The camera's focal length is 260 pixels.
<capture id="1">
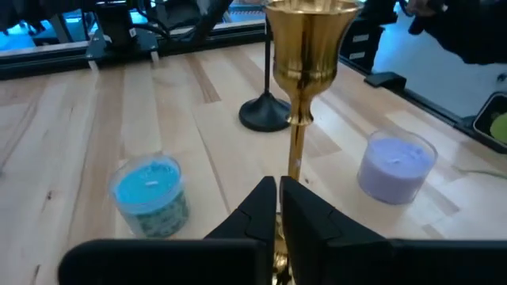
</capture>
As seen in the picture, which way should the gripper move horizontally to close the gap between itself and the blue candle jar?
Left.
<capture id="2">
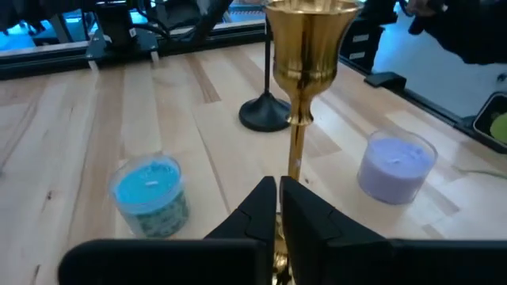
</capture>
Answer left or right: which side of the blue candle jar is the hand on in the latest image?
Right.
